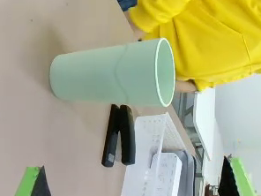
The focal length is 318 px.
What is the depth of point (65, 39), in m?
0.485
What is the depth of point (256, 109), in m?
3.032
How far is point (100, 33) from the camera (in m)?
0.589
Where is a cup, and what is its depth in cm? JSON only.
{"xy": [110, 74], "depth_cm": 39.3}
